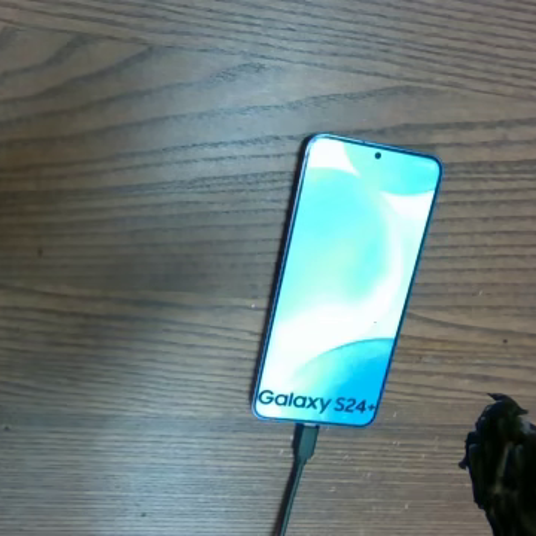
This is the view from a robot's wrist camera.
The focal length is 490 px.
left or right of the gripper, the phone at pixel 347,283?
right
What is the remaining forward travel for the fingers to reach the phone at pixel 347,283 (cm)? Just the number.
15.9
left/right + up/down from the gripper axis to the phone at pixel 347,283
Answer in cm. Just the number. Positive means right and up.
[7.3, -4.9]
